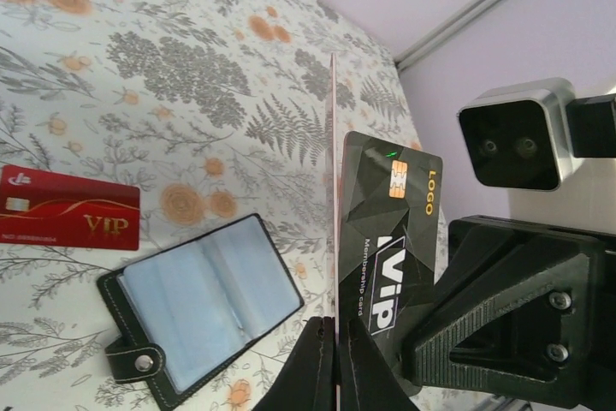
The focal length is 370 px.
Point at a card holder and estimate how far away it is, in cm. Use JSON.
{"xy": [196, 300], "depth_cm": 28.7}
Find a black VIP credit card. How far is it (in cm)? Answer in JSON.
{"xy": [390, 173], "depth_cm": 11.2}
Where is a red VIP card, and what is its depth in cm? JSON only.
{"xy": [60, 210], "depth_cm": 25.3}
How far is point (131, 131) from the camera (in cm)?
31.3
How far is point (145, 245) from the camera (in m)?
0.28
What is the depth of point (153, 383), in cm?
24.8
